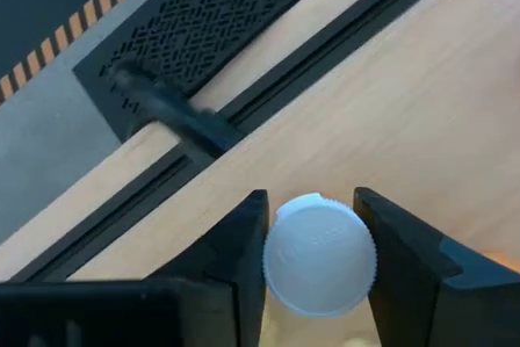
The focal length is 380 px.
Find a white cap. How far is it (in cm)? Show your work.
Position in the image: (320, 250)
Edge pixels: (319, 195), (319, 316)
Size in pixels = 316 - 195 = 121 px
Physical size: about 2.7 cm
Distance from the camera = focal length * physical size / size in pixels = 380 * 2.7 / 121 = 8.5 cm
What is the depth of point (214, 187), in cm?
16.0
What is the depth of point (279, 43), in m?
0.20
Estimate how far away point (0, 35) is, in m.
1.32
